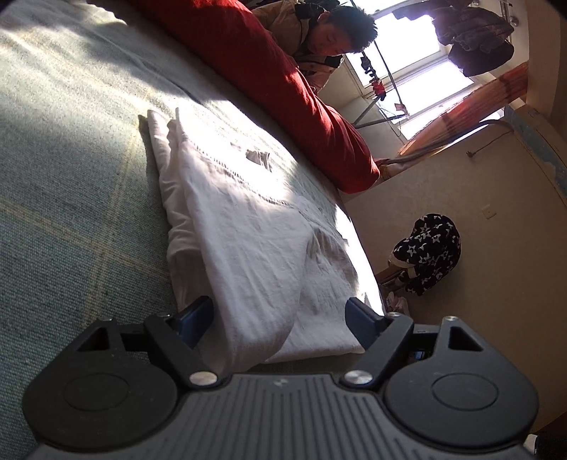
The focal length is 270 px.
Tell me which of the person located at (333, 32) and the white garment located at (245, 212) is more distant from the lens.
person
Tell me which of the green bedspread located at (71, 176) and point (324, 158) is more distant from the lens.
point (324, 158)
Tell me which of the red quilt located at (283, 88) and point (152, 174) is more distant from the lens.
red quilt located at (283, 88)
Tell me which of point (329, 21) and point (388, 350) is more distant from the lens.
point (329, 21)
